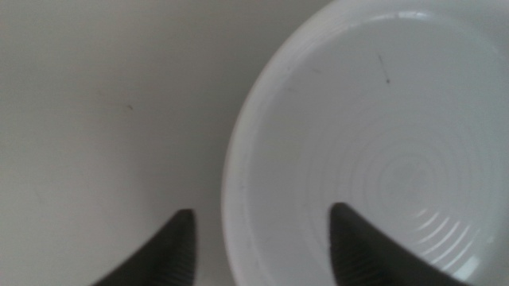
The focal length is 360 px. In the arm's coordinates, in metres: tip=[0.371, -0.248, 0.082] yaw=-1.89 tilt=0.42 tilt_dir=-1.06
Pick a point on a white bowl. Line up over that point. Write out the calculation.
White bowl: at (382, 151)
Going straight down, the gripper lands at: (239, 211)
Offset right in the image ≈ 0.071 m
Offset up in the image ≈ 0.022 m
Image right, in the arm's axes = (cos(yaw), sin(yaw)) = (cos(-1.89), sin(-1.89)) = (-0.314, -0.949)
Image up, in the arm's axes = (-sin(yaw), cos(yaw)) = (0.949, -0.314)
Move = offset right × image right + offset up × image up = 0.071 × (-0.314, -0.949) + 0.022 × (0.949, -0.314) = (-0.001, -0.074) m
Target = tip + move = (0.371, -0.248) + (-0.001, -0.074) = (0.370, -0.322) m
Length of the move = √((-0.001)² + (-0.074)²) = 0.074 m
Lined up to begin with (within 0.02 m)? 0.074 ≥ 0.02, so no
